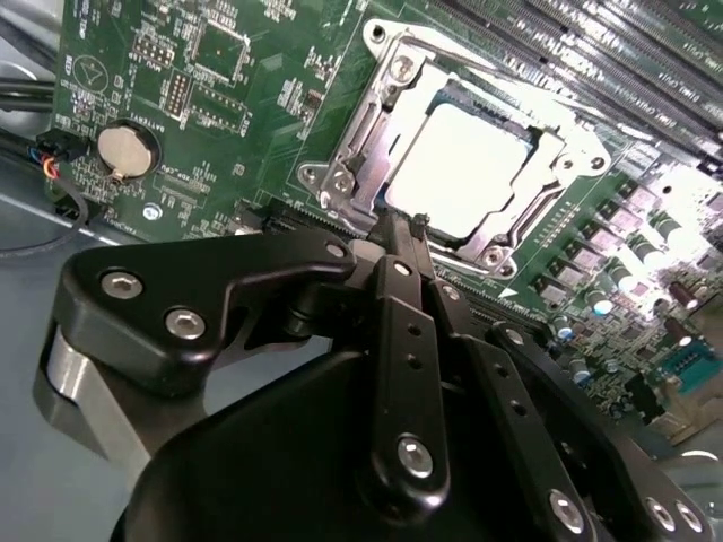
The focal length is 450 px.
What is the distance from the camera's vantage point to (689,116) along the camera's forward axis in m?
0.154

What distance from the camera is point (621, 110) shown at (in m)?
0.155

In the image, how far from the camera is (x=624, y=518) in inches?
3.06

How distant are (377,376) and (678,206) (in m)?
0.165

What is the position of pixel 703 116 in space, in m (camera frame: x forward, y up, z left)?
(0.154, 0.053, -0.119)

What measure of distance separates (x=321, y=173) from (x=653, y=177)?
12.8 cm

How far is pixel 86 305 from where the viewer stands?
67 millimetres

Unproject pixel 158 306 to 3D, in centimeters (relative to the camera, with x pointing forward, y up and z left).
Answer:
(7.2, -0.6, 3.3)

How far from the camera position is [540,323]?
0.210 meters

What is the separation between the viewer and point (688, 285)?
0.642 ft

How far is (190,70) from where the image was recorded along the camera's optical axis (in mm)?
156

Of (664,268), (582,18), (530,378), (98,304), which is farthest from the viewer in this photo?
(664,268)

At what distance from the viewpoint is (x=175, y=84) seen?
15.9 centimetres

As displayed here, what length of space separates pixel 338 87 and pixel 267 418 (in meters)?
0.125

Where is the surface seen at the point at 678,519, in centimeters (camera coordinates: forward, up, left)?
(7.8, -4.4, -5.6)

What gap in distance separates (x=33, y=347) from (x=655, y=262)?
0.754ft

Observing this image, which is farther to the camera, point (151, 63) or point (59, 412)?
point (151, 63)

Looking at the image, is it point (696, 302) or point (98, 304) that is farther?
point (696, 302)

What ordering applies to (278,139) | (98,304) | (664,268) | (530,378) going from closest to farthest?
1. (98,304)
2. (530,378)
3. (278,139)
4. (664,268)

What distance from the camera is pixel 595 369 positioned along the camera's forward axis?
22.8 cm

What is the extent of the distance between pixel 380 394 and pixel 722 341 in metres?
0.192

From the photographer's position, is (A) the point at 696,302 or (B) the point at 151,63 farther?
(A) the point at 696,302

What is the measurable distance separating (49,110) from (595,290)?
9.53 inches
